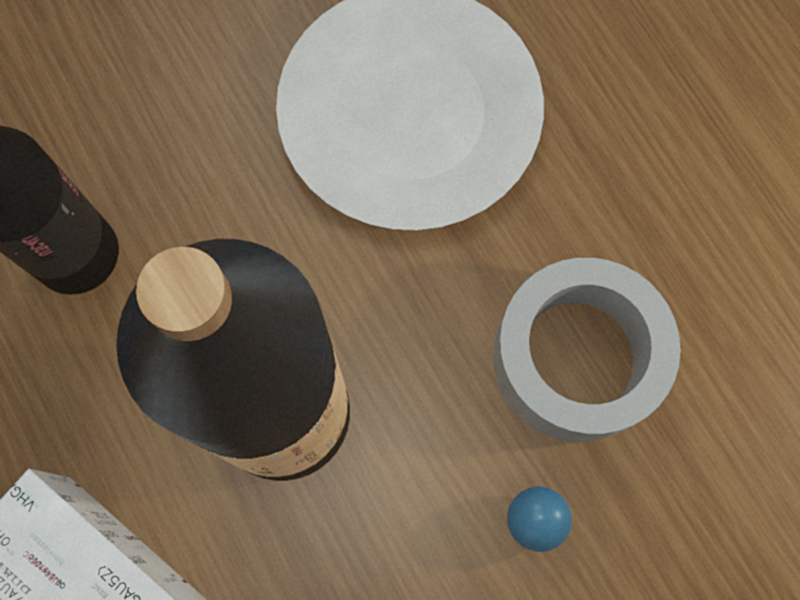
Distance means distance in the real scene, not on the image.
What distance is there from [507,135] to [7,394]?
1.244 feet

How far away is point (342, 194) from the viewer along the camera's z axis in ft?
2.150

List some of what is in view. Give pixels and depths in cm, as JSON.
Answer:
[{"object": "plate", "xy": [410, 110], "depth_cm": 68.1}, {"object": "ball", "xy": [539, 519], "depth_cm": 57.6}]

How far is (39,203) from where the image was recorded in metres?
0.522

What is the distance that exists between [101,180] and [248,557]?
0.913 ft

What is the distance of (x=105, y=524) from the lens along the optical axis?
1.875 ft

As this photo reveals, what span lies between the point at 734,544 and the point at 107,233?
0.452m

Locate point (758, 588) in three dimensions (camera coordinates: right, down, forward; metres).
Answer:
(0.225, 0.181, 0.604)

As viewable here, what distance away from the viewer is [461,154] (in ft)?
2.208

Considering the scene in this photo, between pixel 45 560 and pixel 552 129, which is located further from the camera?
pixel 552 129

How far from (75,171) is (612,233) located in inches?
14.82

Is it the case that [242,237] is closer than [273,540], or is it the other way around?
[273,540]

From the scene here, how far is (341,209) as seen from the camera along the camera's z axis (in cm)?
65.0

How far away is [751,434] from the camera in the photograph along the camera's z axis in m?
0.629

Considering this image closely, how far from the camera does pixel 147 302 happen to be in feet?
1.079

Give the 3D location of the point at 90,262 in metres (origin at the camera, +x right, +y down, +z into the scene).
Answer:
(-0.199, -0.024, 0.617)

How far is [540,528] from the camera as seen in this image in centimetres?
57.5

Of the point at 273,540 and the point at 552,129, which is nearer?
the point at 273,540
